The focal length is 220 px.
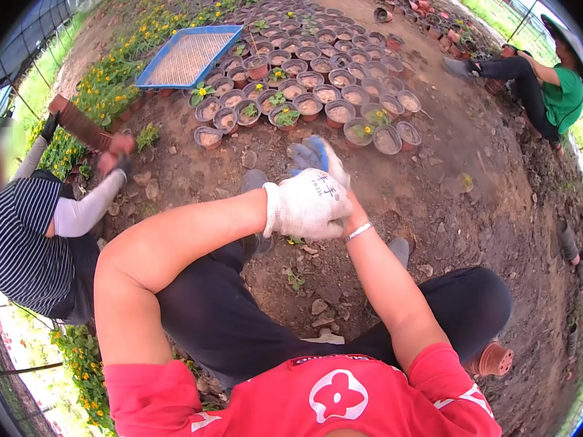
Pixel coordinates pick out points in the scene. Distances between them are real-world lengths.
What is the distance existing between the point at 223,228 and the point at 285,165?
0.518 metres

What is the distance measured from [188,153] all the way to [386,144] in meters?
0.709

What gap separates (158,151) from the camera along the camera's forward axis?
2.484ft

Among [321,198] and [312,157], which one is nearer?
[321,198]

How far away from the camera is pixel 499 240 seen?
59.6 centimetres

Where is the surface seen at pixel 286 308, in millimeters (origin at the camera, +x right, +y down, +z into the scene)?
(-17, 275, 645)

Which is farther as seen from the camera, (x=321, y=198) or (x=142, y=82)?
(x=142, y=82)

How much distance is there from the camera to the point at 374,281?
31.4 cm

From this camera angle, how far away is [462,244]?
0.590 metres

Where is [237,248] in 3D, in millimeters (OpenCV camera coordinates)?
(-92, 51, 373)

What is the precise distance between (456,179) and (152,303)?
88.0cm

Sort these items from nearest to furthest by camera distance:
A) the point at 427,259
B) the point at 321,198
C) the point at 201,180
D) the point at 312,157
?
1. the point at 321,198
2. the point at 312,157
3. the point at 427,259
4. the point at 201,180

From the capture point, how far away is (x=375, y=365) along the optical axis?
22.8 centimetres

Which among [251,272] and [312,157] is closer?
[312,157]

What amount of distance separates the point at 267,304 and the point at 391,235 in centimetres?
44.2

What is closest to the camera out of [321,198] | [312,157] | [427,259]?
[321,198]

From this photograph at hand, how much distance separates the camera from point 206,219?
225 mm

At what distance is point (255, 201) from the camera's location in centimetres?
24.8

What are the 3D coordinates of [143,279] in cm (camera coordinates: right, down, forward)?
(-15.2, 6.0, 18.5)

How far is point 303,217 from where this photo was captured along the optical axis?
25.6cm

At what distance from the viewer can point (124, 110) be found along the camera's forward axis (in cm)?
76.9

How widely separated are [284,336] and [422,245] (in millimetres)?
523

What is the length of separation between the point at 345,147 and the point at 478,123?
63.2 centimetres
